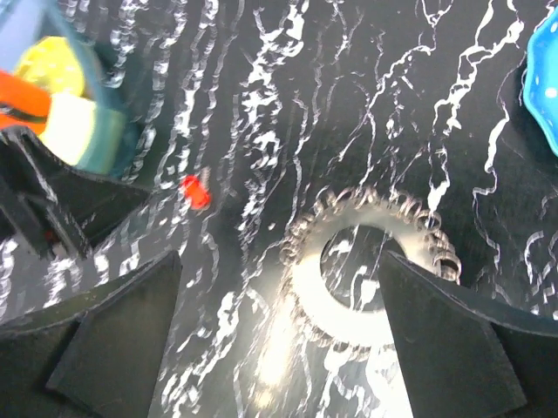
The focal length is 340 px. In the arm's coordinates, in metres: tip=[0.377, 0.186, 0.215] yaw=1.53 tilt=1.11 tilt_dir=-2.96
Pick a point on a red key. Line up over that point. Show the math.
Red key: at (198, 195)
Going straight down, the gripper lands at: (366, 267)
Error right in the picture ≈ -0.196 m
Error up in the picture ≈ 0.090 m
Picture right, in the arm's axes = (cos(yaw), sin(yaw)) = (cos(1.53), sin(1.53)) = (0.041, 0.999)
Picture up, in the arm's axes = (-sin(yaw), cos(yaw)) = (-0.999, 0.041)
Move = error right × picture right + error up × picture up = -0.196 × (0.041, 0.999) + 0.090 × (-0.999, 0.041) = (-0.098, -0.192) m
Goal = tip + move = (0.377, 0.186) + (-0.098, -0.192) = (0.279, -0.006) m
Distance to move = √((-0.098)² + (-0.192)²) = 0.216 m
Already lined up (within 0.02 m)? 0.216 ≥ 0.02, so no
